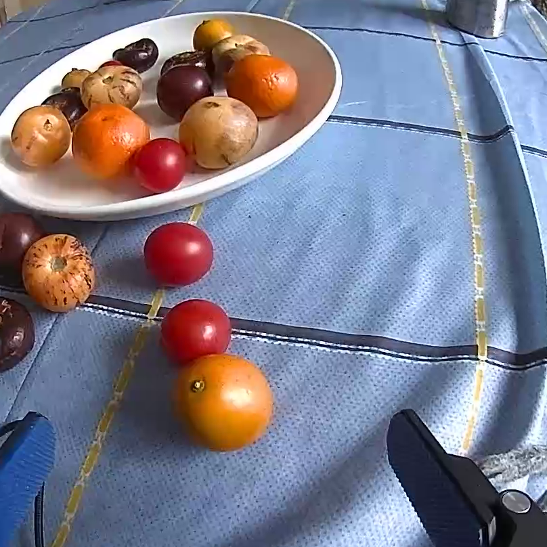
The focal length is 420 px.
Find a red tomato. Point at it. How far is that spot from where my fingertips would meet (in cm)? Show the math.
Where the fingertips would meet: at (226, 412), depth ≈ 12.9 cm
Red tomato: at (195, 329), depth ≈ 16.7 cm
Ahead = object depth - fingertip depth = 16.7 - 12.9 = 3.8 cm
Right of the fingertips ≈ -1.2 cm
Down from the fingertips ≈ -2.4 cm
Total distance = sqrt(ahead^2 + right^2 + down^2) = sqrt(3.8^2 + (-1.2)^2 + (-2.4)^2) = 4.7 cm
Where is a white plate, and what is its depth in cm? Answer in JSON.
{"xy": [59, 189], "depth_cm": 25.3}
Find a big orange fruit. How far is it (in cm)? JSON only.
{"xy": [263, 82], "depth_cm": 23.0}
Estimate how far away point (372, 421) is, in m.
0.16
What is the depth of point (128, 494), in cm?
16.0
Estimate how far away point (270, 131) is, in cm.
24.8
